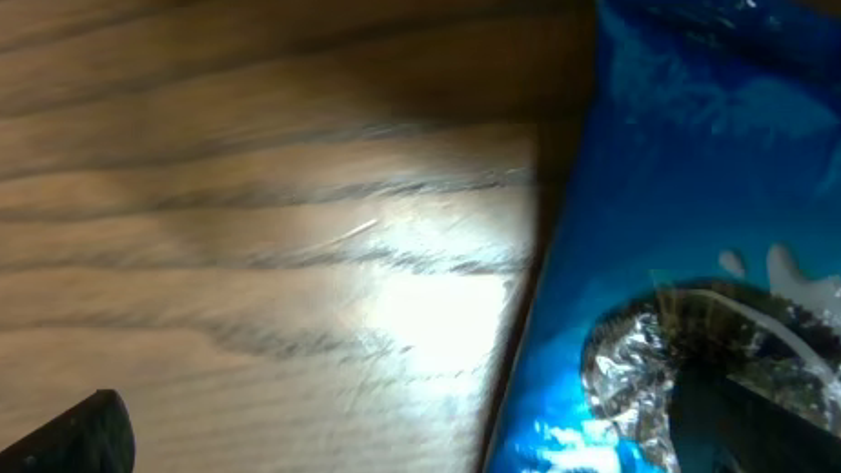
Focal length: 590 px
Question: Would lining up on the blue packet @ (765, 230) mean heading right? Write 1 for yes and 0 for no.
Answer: 1

